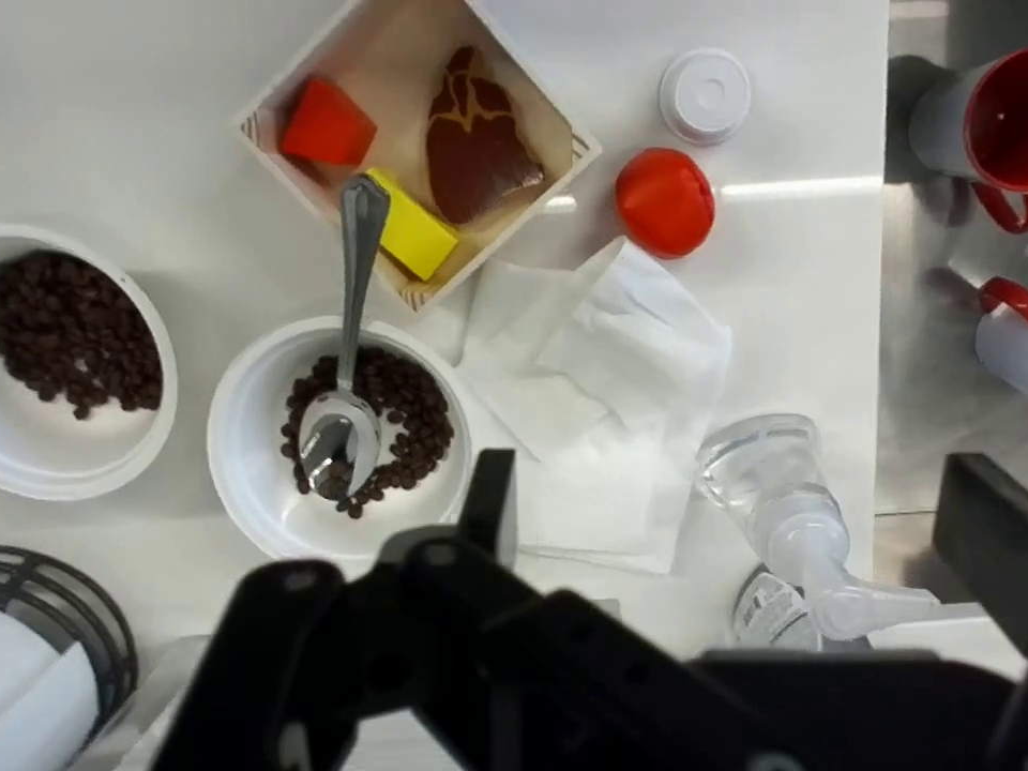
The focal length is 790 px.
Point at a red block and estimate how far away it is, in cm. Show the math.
Location: (330, 132)
Opposite edges: (294, 111), (369, 146)
Size in the image = √((369 − 294)² + (146 − 111)²) = 83 px
Real size ≈ 4.2 cm
Distance from the camera = focal length × real size ÷ size in the image = 790 × 4.2 ÷ 83 = 40.0 cm
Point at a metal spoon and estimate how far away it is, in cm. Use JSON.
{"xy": [339, 424], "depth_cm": 47.3}
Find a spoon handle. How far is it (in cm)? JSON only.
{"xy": [363, 199], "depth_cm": 38.6}
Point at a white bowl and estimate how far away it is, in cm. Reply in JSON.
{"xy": [49, 456], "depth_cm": 49.0}
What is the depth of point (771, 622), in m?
0.469
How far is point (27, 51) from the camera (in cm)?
44.0
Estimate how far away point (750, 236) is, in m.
0.459
